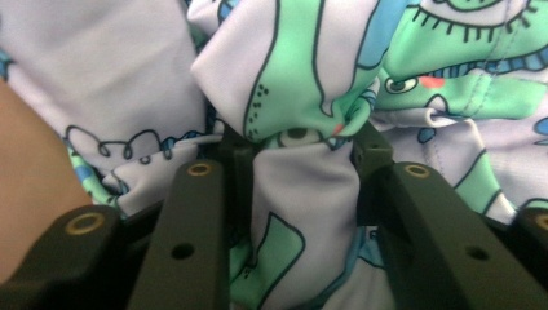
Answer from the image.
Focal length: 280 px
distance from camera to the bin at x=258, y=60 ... Not visible.
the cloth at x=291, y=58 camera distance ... 0.077 m.
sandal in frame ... No.
